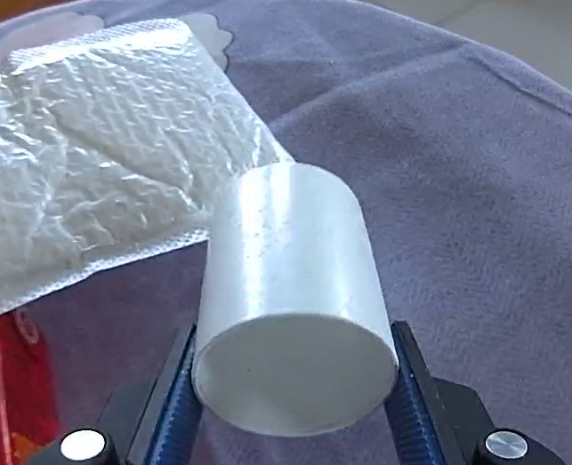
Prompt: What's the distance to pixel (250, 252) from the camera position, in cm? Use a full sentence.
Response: From the viewpoint of this photo, pixel (250, 252) is 10.4 centimeters away.

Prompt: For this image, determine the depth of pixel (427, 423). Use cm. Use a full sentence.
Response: Pixel (427, 423) lies at roughly 8.5 centimeters from the camera.

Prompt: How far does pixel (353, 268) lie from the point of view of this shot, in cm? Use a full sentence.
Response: Looking through the camera, pixel (353, 268) is about 10.3 centimeters away.

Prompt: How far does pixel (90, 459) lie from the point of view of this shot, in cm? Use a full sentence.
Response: Pixel (90, 459) has a depth from the camera of 7.3 centimeters.

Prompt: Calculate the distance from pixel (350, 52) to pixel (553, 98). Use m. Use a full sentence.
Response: The vector from pixel (350, 52) to pixel (553, 98) has a length of 0.082 meters.

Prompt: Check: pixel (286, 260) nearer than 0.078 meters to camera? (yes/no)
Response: no

